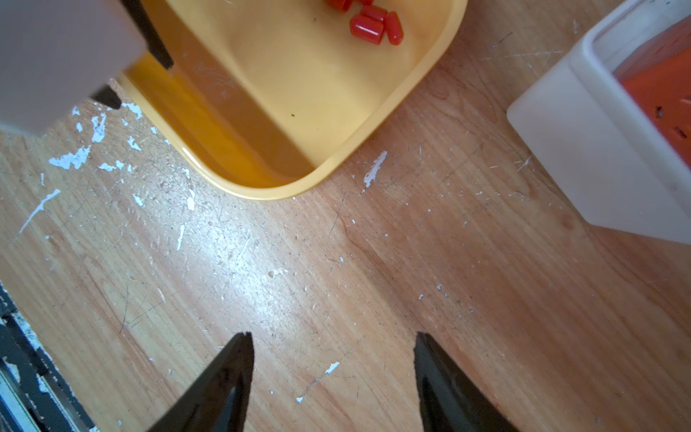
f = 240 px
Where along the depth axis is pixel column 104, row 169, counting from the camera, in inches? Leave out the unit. 7.7
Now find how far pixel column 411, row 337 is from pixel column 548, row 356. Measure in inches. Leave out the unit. 3.7
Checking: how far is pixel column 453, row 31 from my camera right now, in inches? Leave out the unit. 4.7
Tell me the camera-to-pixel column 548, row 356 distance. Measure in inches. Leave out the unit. 6.6
